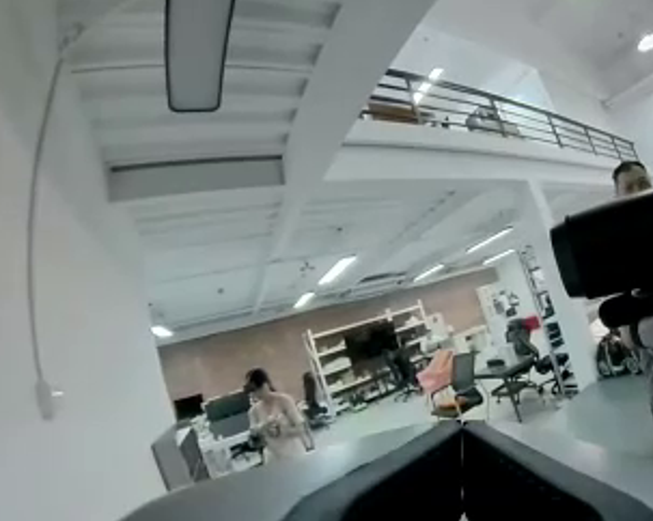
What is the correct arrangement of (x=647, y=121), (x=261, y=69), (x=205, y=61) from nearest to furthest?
(x=205, y=61)
(x=261, y=69)
(x=647, y=121)

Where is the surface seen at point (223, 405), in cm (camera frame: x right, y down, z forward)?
(-144.3, 187.2, 430.8)

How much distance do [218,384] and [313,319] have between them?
209.4cm

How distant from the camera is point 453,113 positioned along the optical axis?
10.126ft

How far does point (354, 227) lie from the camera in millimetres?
4034

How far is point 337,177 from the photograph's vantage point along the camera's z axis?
2257 millimetres

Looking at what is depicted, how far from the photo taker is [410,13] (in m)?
1.043

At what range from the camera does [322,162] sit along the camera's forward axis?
2.019 metres

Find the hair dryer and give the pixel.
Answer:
(641, 252)

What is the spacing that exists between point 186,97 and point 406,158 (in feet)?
5.804

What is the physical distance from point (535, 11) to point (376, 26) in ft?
17.059

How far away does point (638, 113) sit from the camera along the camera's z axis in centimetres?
464.9

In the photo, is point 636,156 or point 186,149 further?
point 636,156

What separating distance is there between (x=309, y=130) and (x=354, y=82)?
1.591 ft

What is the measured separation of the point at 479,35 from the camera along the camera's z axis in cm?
398.1

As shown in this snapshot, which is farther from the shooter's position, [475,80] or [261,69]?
[475,80]

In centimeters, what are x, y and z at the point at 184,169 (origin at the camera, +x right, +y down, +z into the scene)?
(-91.3, -56.2, 211.1)

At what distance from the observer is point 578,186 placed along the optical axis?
10.925 ft
